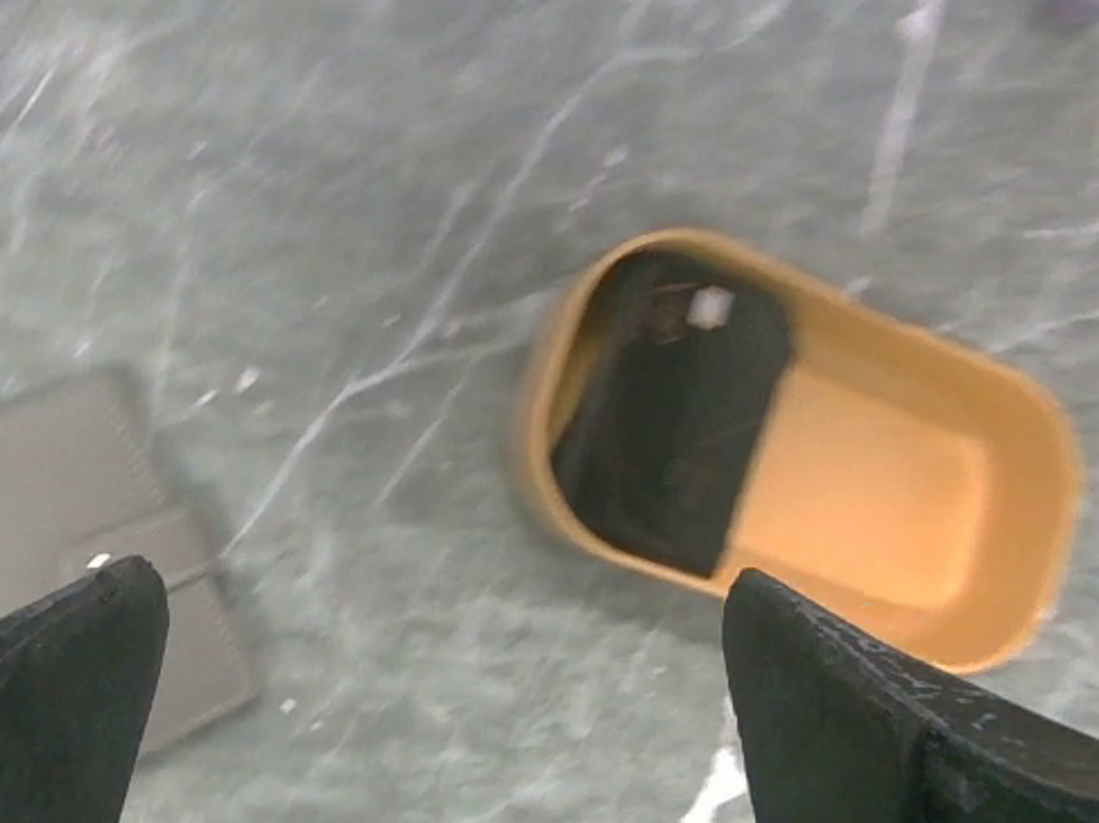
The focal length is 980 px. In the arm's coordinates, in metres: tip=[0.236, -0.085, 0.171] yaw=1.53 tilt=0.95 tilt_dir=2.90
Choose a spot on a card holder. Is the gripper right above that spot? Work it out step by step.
Card holder: pixel (21, 500)
Going straight down, the gripper lands at: (316, 540)
Gap right in the picture ≈ -0.085 m
Gap up in the picture ≈ 0.011 m
Picture right, in the arm's axes = (cos(yaw), sin(yaw)) = (cos(1.53), sin(1.53)) = (0.041, 0.999)
Picture up, in the arm's axes = (-sin(yaw), cos(yaw)) = (-0.999, 0.041)
Move = gap right × picture right + gap up × picture up = -0.085 × (0.041, 0.999) + 0.011 × (-0.999, 0.041) = (-0.014, -0.084) m
New position = tip + move = (0.236, -0.085) + (-0.014, -0.084) = (0.222, -0.169) m
Length of the move = √((-0.014)² + (-0.084)²) = 0.085 m
Lined up (within 0.02 m)? 0.085 ≥ 0.02, so no
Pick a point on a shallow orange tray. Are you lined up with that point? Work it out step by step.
Shallow orange tray: pixel (912, 484)
Going straight down, the gripper lands at: (316, 540)
Gap right in the picture ≈ 0.212 m
Gap up in the picture ≈ 0.022 m
Picture right, in the arm's axes = (cos(yaw), sin(yaw)) = (cos(1.53), sin(1.53)) = (0.041, 0.999)
Picture up, in the arm's axes = (-sin(yaw), cos(yaw)) = (-0.999, 0.041)
Move = gap right × picture right + gap up × picture up = 0.212 × (0.041, 0.999) + 0.022 × (-0.999, 0.041) = (-0.013, 0.213) m
New position = tip + move = (0.236, -0.085) + (-0.013, 0.213) = (0.223, 0.128) m
Length of the move = √((-0.013)² + 0.213²) = 0.213 m
Lined up (within 0.02 m)? 0.213 ≥ 0.02, so no
